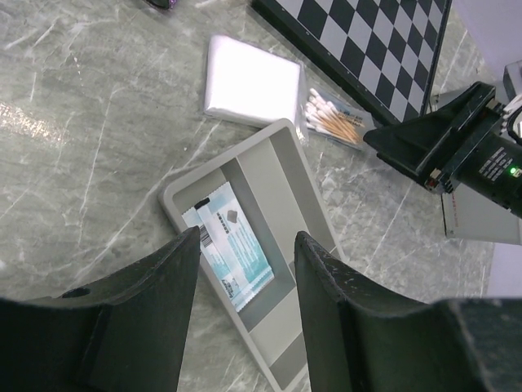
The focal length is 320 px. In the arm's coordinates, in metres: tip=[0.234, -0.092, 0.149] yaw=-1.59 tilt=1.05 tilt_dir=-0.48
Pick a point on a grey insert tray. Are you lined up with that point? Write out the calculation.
Grey insert tray: at (265, 169)
Going straight down, the gripper lands at: (148, 219)
Gap right in the picture ≈ 0.117 m
Gap up in the picture ≈ 0.048 m
Picture right, in the arm's axes = (cos(yaw), sin(yaw)) = (cos(-1.59), sin(-1.59)) = (-0.019, -1.000)
Picture up, in the arm's axes = (-sin(yaw), cos(yaw)) = (1.000, -0.019)
Move = gap right × picture right + gap up × picture up = 0.117 × (-0.019, -1.000) + 0.048 × (1.000, -0.019) = (0.046, -0.118) m
New position = tip + move = (0.234, -0.092) + (0.046, -0.118) = (0.280, -0.210) m
Length of the move = √(0.046² + (-0.118)²) = 0.127 m
Lined up (within 0.02 m)? 0.127 ≥ 0.02, so no
